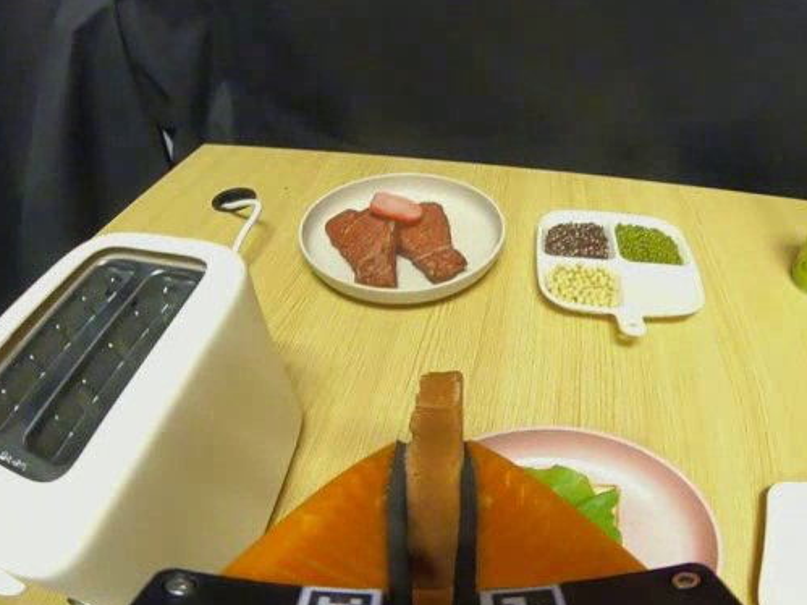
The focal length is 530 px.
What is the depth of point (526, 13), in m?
0.64
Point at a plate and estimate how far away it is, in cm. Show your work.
Location: (466, 206)
Opposite edges: (299, 238), (503, 238)
Apparent size = 503 − 299 = 204 px
True size ≈ 19.8 cm
Distance from the camera = focal length × true size / apparent size = 530 × 19.8 / 204 = 51.4 cm
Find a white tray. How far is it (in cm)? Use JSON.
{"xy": [660, 287], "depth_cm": 45.1}
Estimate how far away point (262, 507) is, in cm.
24.5
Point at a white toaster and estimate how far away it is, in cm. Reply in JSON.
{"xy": [101, 440], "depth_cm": 14.5}
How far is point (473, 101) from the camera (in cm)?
74.1
